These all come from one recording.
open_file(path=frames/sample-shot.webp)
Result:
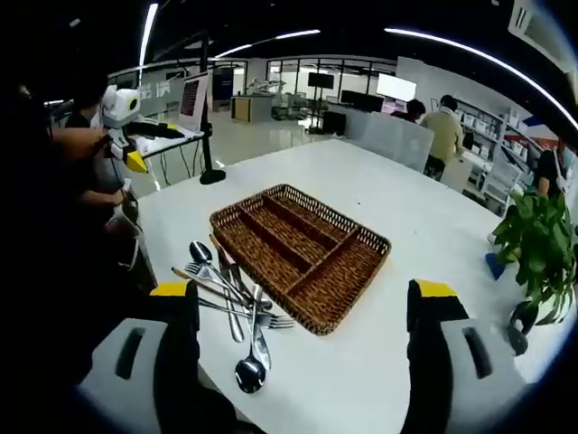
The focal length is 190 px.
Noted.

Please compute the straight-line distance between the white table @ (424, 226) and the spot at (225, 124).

546.0 cm

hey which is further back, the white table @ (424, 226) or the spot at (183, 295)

the white table @ (424, 226)

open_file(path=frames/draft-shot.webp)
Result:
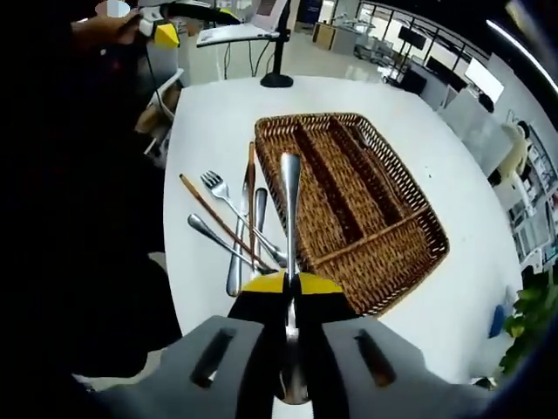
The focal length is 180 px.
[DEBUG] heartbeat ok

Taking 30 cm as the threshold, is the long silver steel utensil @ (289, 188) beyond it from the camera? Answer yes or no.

no

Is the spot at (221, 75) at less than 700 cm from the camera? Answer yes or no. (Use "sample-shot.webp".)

yes

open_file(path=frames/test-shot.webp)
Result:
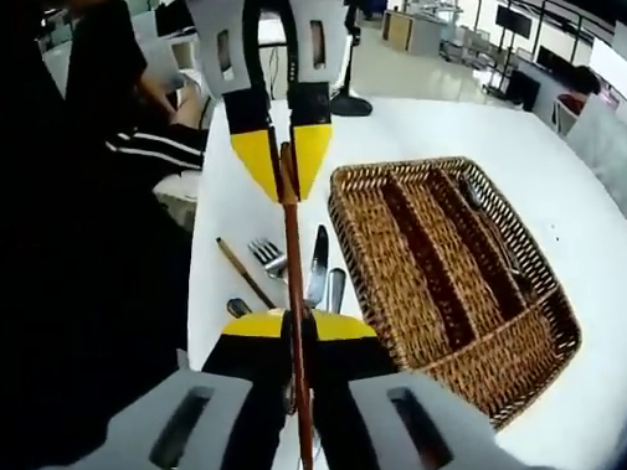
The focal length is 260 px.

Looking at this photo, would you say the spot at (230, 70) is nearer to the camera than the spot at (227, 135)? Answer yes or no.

yes

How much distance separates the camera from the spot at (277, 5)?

10.1 cm

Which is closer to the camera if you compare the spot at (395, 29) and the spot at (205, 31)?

the spot at (205, 31)

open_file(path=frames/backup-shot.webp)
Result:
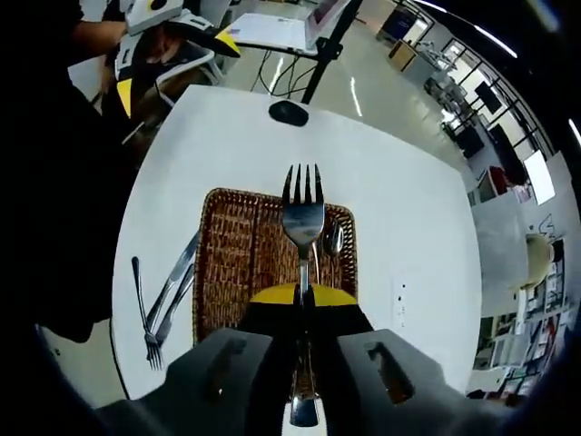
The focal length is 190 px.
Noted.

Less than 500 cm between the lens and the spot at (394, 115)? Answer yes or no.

yes

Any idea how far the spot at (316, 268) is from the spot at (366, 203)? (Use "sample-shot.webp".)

35.5 cm

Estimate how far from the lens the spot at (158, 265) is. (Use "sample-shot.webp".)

32.7 cm

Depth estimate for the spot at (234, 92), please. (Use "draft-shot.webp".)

45.4 cm

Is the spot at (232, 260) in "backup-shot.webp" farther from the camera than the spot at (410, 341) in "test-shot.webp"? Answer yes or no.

yes

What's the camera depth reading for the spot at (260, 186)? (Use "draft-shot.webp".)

29.6 cm

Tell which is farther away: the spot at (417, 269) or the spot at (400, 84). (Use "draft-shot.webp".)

the spot at (400, 84)

